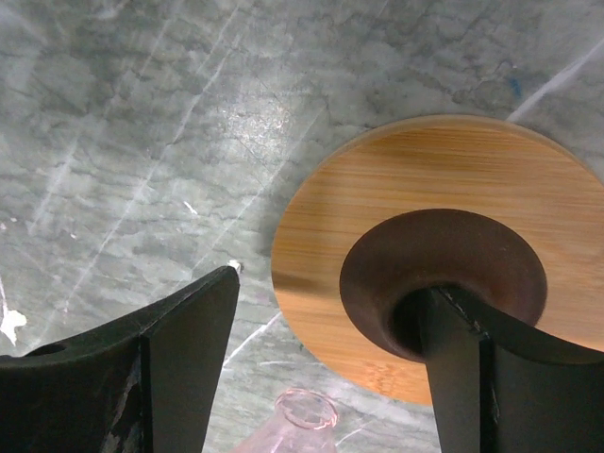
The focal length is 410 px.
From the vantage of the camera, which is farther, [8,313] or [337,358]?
[8,313]

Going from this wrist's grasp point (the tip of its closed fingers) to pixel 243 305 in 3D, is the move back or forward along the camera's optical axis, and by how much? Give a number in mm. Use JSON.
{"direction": "forward", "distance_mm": 34}

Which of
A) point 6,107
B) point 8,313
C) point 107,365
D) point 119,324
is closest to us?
point 107,365

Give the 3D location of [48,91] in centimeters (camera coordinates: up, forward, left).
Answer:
(4.8, 15.3, 8.9)

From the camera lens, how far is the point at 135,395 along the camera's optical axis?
0.08 m

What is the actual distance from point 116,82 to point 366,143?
88 mm

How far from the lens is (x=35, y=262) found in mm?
206

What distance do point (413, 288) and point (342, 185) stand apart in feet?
0.13

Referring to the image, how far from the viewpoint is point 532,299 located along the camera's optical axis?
12.5cm

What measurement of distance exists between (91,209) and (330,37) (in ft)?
0.40

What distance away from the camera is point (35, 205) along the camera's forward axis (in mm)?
185

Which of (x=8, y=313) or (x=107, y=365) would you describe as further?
(x=8, y=313)

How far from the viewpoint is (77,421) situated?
64 millimetres

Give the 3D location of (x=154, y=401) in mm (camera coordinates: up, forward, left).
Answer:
(-36, 88, 30)

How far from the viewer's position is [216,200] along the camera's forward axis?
157 mm

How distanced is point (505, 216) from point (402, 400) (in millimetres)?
113

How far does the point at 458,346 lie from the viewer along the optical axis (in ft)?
0.30

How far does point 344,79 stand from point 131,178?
92 mm

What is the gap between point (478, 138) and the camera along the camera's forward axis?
0.354 ft

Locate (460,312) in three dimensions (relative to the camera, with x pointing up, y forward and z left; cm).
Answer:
(-2.0, 9.4, -3.8)

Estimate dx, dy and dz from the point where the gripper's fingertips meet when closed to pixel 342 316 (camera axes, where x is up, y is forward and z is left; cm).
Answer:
(-1.6, 0.4, -0.6)

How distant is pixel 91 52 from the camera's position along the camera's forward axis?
0.14m

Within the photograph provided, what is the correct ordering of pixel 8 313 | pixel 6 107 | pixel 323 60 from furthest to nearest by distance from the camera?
pixel 8 313 → pixel 6 107 → pixel 323 60

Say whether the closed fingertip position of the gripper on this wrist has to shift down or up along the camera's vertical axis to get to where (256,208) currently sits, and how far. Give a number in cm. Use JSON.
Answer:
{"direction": "up", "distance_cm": 2.5}

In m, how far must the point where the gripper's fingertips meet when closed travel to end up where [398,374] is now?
0.05

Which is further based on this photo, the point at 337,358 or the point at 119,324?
the point at 337,358

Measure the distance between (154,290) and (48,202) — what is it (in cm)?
5.7
